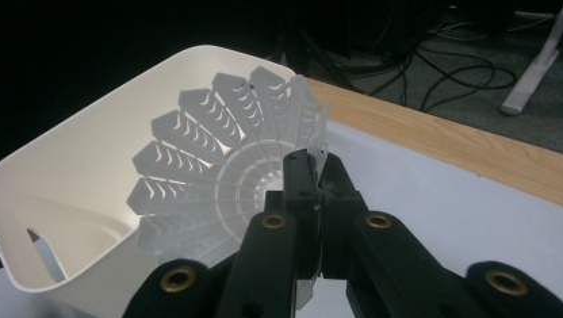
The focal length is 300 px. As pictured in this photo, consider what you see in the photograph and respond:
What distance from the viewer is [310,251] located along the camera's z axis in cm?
8.0

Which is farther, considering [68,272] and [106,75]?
[106,75]

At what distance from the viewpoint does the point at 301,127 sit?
0.170m

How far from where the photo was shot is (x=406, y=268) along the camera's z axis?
5.6 centimetres

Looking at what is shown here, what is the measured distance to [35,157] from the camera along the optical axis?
0.280m

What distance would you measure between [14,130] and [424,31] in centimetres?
193.4

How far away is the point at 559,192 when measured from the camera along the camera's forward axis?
0.321 meters

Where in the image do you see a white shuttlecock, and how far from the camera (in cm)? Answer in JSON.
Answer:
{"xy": [223, 165], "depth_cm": 16.5}

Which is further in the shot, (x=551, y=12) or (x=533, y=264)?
(x=551, y=12)

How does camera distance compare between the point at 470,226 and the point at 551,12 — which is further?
the point at 551,12

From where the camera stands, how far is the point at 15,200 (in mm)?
268

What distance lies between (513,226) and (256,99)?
286 mm

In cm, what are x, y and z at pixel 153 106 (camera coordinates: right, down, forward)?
(-15.4, -6.3, 35.2)

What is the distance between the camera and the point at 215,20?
1309 millimetres

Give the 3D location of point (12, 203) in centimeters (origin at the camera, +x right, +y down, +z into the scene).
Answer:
(-24.3, 4.0, 26.3)

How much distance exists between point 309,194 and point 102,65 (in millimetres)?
1241

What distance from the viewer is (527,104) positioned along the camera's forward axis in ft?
3.958

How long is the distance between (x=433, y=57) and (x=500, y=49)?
306mm
